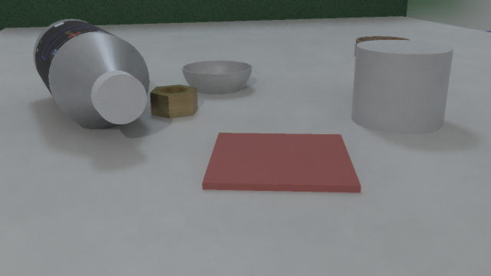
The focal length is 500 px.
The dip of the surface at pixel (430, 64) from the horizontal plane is 90°.
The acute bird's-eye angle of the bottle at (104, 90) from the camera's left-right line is 62°.
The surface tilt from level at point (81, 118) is 50°.
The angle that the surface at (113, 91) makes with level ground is 90°.
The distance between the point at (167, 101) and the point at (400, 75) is 16.1 cm.
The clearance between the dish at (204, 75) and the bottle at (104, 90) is 5.3 cm.
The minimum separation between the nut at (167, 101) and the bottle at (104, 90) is 0.8 cm.
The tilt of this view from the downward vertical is 71°.
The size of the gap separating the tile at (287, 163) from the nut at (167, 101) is 5.5 cm.
